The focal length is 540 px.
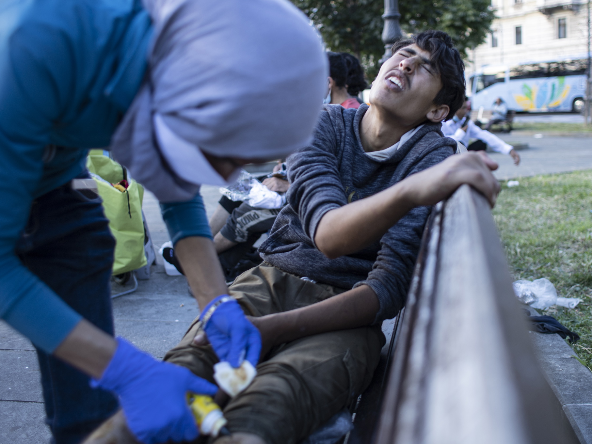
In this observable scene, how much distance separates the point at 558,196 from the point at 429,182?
20.5ft

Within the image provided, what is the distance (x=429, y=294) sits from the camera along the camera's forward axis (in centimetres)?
98

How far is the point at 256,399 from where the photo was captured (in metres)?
1.33

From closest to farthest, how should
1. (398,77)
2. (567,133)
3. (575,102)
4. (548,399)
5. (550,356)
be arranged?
1. (548,399)
2. (398,77)
3. (550,356)
4. (567,133)
5. (575,102)

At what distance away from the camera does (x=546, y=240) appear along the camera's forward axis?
15.5 feet

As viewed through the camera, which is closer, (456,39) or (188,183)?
(188,183)

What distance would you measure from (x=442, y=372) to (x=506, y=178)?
9.49m

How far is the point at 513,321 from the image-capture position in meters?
0.73

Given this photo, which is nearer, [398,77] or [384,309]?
[384,309]

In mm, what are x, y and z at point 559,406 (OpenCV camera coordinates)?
(1041, 732, 2159)

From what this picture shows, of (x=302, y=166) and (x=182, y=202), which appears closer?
(x=182, y=202)

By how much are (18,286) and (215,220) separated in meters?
3.39

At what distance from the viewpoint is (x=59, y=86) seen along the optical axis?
3.13 ft

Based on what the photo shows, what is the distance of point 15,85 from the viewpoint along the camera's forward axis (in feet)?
2.96

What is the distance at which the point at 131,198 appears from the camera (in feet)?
12.5

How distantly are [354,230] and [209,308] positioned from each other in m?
0.51

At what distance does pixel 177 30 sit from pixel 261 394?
2.87 feet

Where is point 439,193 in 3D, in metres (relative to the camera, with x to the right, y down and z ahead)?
(0.39, -0.08, 1.48)

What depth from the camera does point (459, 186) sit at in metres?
1.43

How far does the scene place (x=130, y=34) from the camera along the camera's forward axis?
102 cm

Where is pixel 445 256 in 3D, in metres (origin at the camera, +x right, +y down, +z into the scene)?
(0.29, 0.07, 1.05)

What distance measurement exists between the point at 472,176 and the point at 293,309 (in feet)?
2.56

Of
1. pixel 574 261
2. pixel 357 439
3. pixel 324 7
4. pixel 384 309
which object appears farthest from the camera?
pixel 324 7
